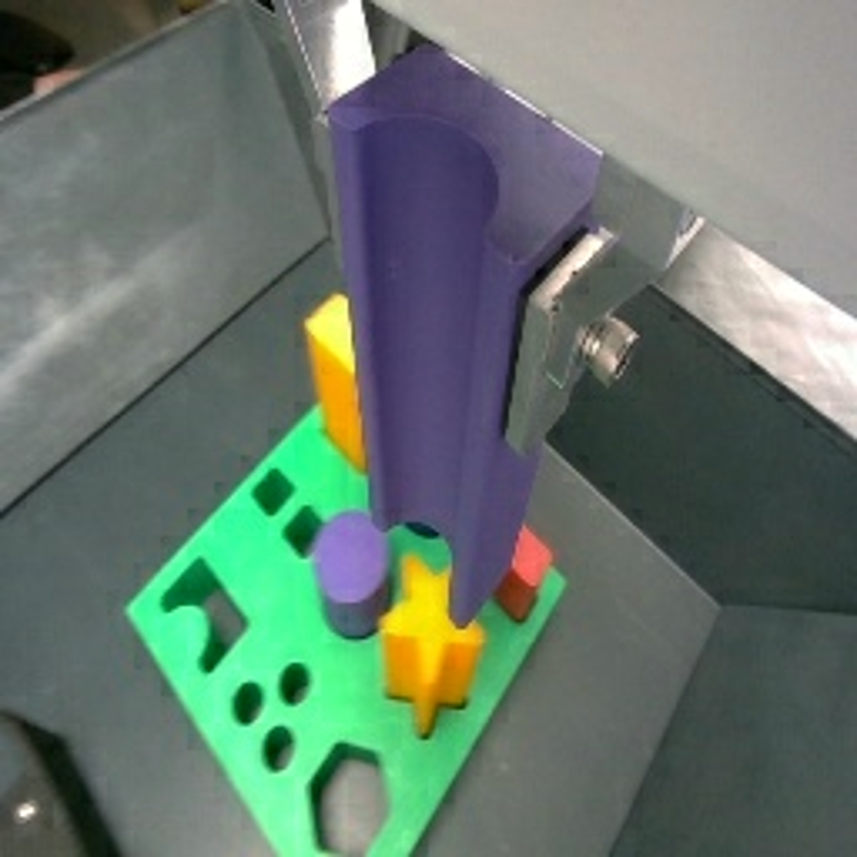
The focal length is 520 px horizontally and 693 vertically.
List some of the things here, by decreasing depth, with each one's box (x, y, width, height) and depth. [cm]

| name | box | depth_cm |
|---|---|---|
| green shape sorting board | [127, 408, 439, 449] | 41.4 |
| yellow rectangular block | [305, 295, 60, 177] | 35.8 |
| red block | [495, 526, 57, 97] | 35.3 |
| yellow star block | [378, 556, 107, 180] | 26.5 |

